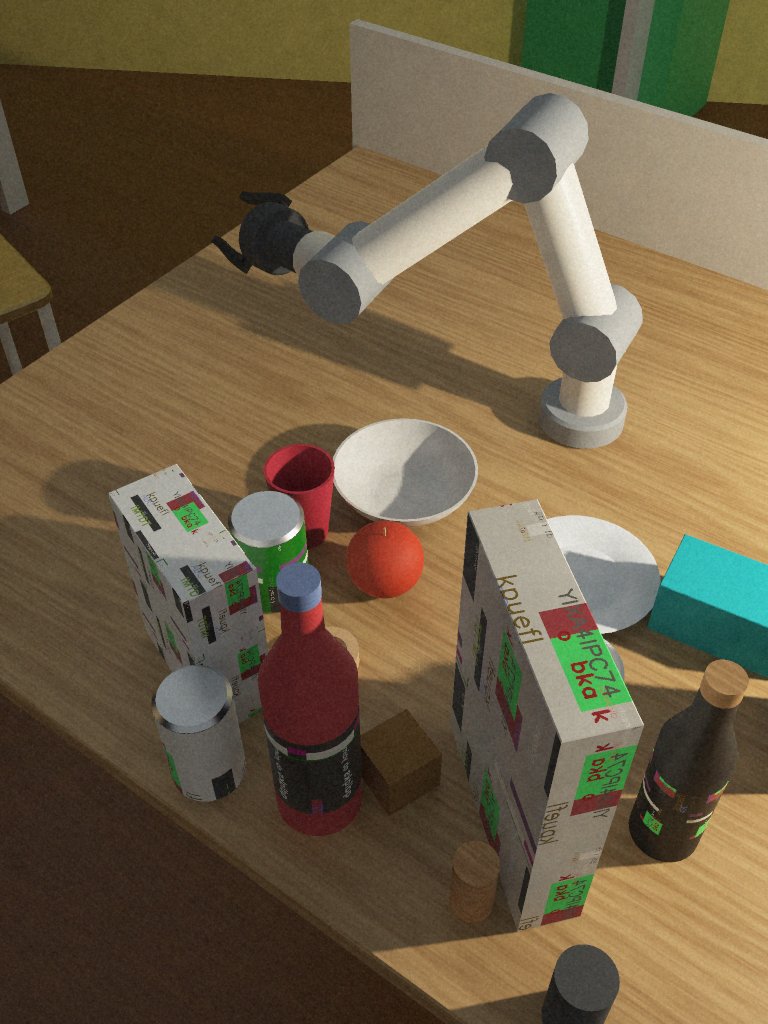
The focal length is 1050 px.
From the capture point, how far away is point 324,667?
753 millimetres

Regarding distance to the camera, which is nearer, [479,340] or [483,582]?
[483,582]

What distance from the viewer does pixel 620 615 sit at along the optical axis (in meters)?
1.05

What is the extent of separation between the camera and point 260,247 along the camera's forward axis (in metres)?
1.22

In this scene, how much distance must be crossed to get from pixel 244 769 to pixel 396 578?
9.28 inches

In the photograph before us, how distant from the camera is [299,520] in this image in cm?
100.5

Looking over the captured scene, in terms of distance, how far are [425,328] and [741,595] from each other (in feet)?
1.93

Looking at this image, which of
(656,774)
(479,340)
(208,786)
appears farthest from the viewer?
(479,340)

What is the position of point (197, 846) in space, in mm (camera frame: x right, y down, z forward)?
(-321, 576, 1799)

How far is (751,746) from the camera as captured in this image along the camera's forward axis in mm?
959

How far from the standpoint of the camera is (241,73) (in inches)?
150.97

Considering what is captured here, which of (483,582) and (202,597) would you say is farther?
(202,597)

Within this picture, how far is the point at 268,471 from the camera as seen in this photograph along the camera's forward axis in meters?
1.08

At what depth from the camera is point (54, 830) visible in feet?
5.97

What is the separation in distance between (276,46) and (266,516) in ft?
10.56

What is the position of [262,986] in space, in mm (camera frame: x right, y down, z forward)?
(-191, 744, 1640)

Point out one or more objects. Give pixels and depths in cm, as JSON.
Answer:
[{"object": "cup", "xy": [304, 476], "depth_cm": 112.0}, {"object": "can", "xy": [200, 732], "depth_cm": 83.7}]

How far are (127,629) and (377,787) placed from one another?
316mm
